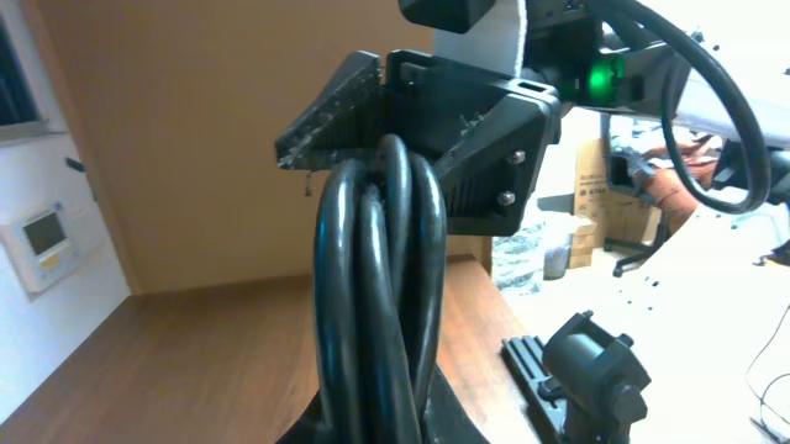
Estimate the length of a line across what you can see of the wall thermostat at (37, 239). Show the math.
Actual span ≈ 12.2 cm
Edge pixels: (28, 214), (54, 282)
Span in pixels = √((54 − 28)² + (282 − 214)²) = 73 px
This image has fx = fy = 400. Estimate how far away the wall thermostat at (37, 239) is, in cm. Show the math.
Depth = focal length × actual span / span in pixels = 400 × 12.2 / 73 = 66.8 cm
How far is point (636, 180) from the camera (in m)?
2.321
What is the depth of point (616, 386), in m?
0.380
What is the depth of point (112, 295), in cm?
85.7
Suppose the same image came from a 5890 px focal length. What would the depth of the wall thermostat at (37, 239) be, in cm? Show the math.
Depth = focal length × actual span / span in pixels = 5890 × 12.2 / 73 = 984.4 cm
